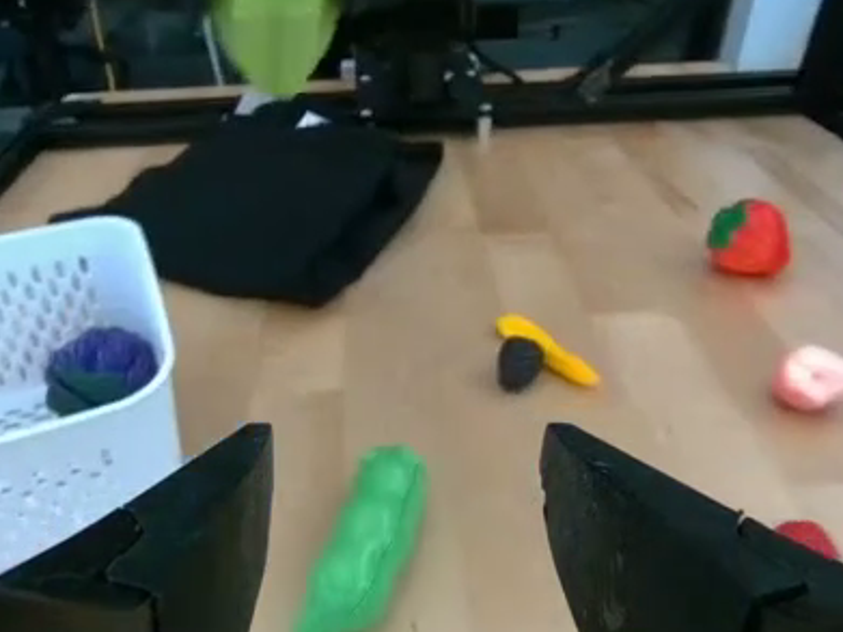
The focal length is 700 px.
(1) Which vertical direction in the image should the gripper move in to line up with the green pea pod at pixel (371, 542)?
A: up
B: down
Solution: B
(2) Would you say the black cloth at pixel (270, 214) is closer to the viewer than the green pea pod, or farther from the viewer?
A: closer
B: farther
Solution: B
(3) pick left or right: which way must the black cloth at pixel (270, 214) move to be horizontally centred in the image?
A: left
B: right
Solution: B
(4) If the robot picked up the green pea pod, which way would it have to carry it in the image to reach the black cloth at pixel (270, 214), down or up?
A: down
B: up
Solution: B
